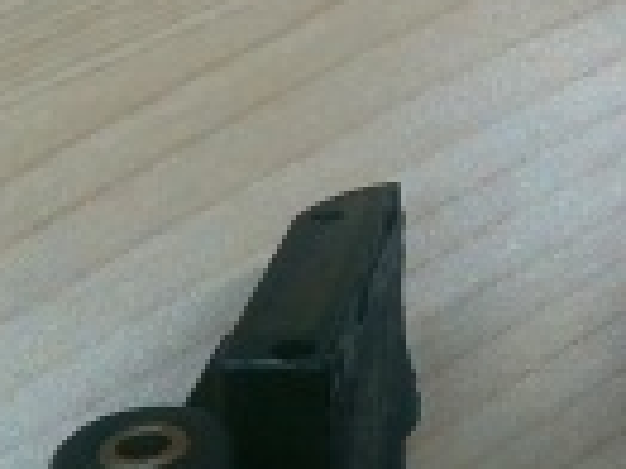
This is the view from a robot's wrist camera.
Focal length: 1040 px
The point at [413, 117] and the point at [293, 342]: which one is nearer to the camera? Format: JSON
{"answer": "point at [293, 342]"}

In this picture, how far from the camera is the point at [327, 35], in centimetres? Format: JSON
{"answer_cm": 13.4}

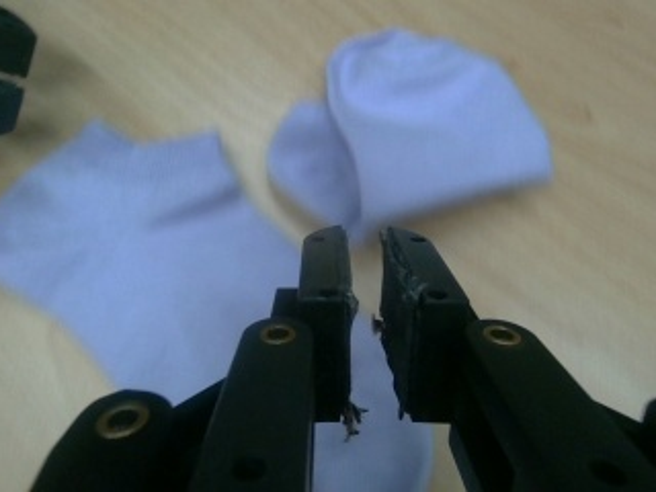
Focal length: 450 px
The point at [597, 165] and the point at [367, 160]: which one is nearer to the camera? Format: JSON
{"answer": "point at [367, 160]"}

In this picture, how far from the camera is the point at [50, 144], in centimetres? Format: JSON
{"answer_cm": 18.6}

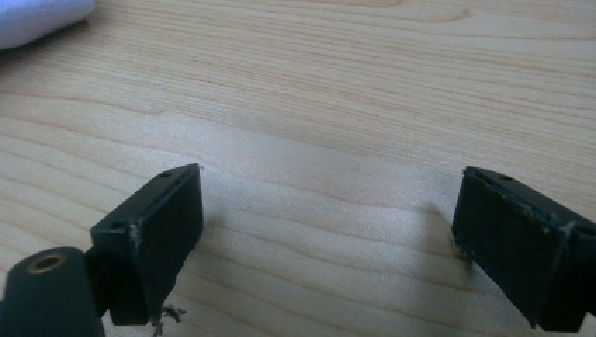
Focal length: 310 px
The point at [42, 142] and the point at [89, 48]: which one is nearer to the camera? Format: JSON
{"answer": "point at [42, 142]"}

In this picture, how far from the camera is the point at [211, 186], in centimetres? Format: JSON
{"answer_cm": 10.8}

